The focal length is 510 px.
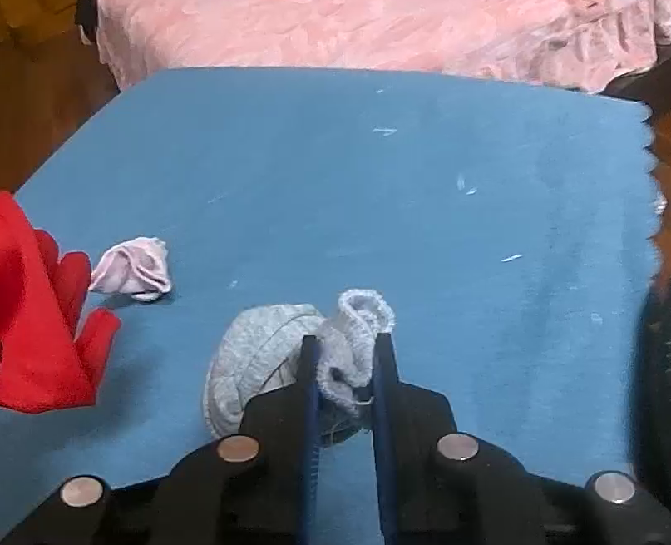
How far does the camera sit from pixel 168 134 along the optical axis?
492 millimetres

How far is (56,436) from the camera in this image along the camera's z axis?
0.930ft

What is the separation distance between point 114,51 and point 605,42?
125.7 centimetres

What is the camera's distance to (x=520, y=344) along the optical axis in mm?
281

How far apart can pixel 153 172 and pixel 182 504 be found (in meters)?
0.43

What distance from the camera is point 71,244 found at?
0.40m

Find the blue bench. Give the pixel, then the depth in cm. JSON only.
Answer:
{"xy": [387, 168], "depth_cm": 40.0}

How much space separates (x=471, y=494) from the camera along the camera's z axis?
6.9cm

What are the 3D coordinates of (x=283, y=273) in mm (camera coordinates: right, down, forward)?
(-35, 1, 346)

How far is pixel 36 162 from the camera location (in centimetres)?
153.0

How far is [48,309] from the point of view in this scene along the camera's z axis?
0.17 meters

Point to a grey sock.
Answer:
(262, 359)

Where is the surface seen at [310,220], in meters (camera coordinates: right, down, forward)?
(-0.018, -0.038, 0.374)

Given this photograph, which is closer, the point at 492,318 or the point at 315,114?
the point at 492,318

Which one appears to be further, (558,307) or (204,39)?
(204,39)

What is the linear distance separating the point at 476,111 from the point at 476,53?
310 millimetres

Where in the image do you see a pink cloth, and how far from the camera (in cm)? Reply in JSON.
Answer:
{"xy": [135, 270], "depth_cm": 31.0}

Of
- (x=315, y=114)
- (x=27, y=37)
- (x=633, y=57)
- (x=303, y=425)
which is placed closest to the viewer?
(x=303, y=425)

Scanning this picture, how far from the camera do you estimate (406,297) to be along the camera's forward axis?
31.7 centimetres

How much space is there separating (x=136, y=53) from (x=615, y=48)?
999 millimetres
